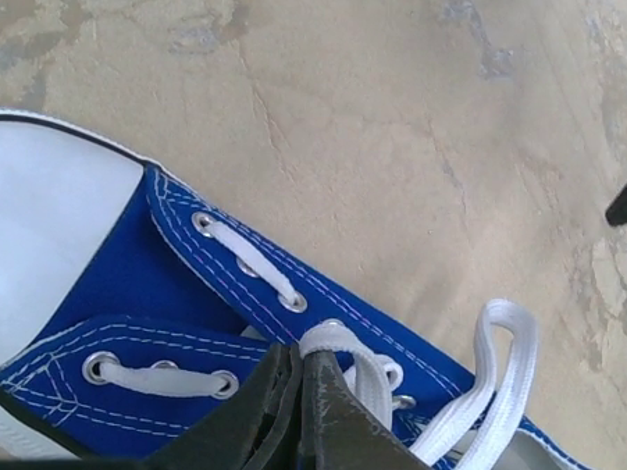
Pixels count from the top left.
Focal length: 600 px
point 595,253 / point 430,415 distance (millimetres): 204
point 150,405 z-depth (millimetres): 164
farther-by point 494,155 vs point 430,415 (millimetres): 131
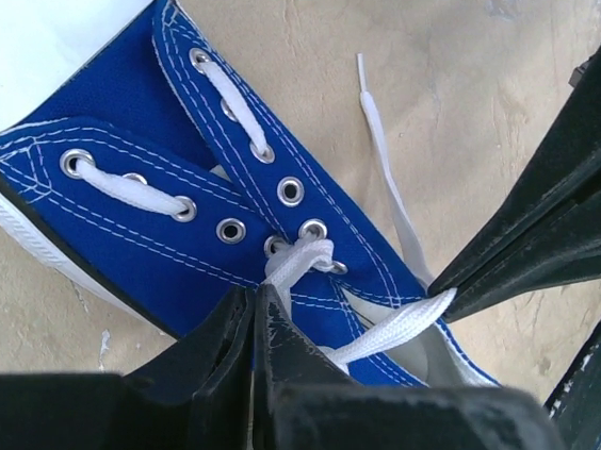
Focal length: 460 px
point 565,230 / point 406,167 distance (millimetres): 131
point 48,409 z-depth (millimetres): 31
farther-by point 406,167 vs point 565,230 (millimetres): 127
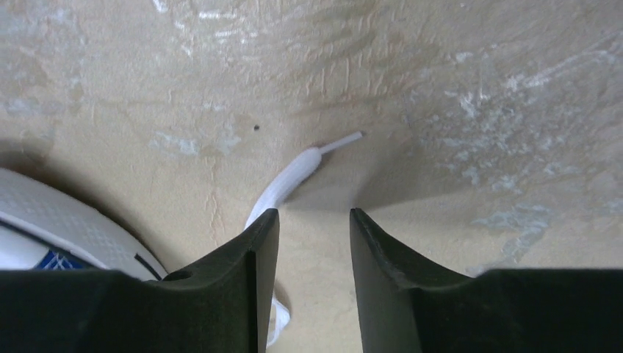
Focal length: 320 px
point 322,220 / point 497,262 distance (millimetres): 93
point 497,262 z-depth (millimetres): 162
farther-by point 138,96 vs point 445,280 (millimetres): 61
